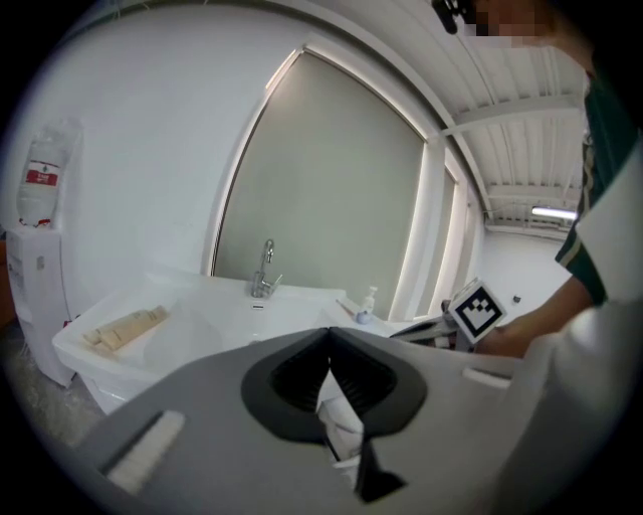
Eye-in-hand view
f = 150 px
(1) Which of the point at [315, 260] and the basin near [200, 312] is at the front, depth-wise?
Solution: Closer: the basin near [200, 312]
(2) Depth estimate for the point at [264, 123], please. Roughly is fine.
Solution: That's 0.67 metres.
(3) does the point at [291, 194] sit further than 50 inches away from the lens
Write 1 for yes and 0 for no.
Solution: 0
